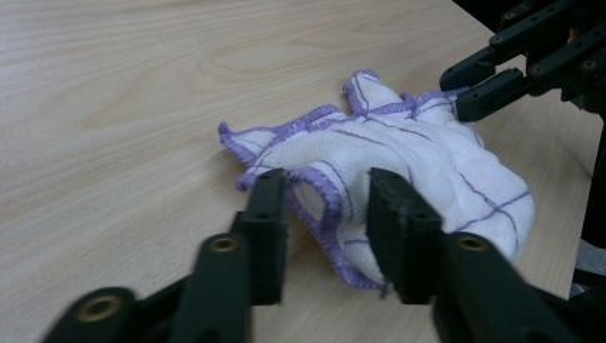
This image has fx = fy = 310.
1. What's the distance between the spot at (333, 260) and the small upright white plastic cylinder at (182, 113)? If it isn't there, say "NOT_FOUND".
NOT_FOUND
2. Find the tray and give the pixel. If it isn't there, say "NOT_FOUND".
NOT_FOUND
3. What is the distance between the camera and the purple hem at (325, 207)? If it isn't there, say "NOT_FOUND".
10.1cm
